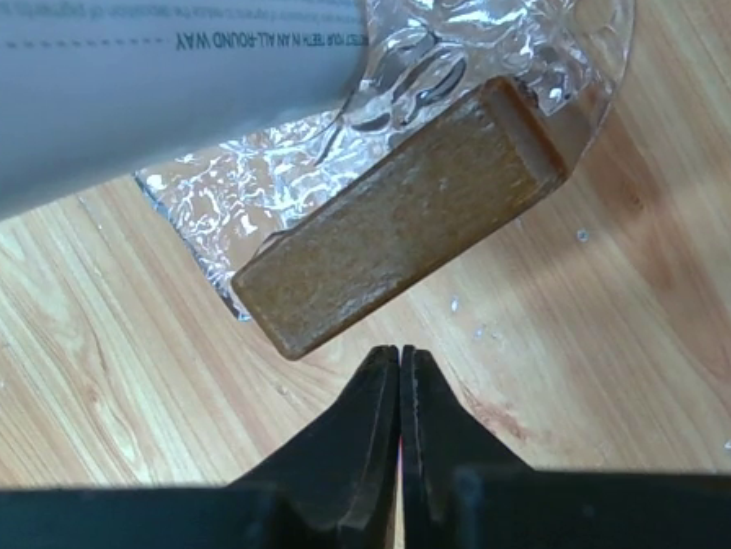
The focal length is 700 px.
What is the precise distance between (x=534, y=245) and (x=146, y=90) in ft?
0.43

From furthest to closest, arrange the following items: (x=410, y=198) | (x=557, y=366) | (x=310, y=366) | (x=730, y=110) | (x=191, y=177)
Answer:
(x=310, y=366), (x=557, y=366), (x=730, y=110), (x=191, y=177), (x=410, y=198)

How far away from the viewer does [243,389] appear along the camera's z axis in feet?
0.76

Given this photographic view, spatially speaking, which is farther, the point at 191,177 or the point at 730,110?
the point at 730,110

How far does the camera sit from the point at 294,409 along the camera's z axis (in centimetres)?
22.6

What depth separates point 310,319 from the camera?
11.8 cm

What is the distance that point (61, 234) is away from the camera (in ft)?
0.78

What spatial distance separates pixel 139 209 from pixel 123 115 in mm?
161

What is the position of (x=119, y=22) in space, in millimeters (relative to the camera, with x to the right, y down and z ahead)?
(-23, -24, 67)

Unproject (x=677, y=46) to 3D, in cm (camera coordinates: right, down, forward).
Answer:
(7.3, -5.3, 16.1)

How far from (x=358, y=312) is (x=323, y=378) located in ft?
0.35

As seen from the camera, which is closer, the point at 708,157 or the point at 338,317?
the point at 338,317

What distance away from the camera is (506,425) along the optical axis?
0.665ft

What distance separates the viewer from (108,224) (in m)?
0.23

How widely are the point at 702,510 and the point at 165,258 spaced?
8.28 inches

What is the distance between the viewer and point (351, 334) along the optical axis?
212 millimetres

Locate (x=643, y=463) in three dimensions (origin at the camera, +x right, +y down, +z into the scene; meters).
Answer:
(0.078, 0.053, 0.192)

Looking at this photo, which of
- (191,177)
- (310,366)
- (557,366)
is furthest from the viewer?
(310,366)

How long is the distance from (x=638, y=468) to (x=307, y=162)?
13.3 cm

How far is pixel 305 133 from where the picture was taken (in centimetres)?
12.3

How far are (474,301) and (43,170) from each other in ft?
0.47

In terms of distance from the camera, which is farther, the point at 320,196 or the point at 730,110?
the point at 730,110

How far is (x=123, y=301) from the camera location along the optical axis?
0.24 metres
